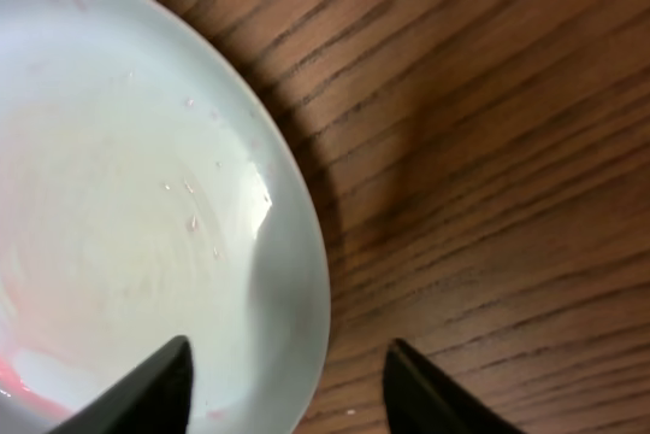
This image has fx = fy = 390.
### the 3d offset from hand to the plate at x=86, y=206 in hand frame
Left 70 mm; up 18 mm; forward 51 mm.

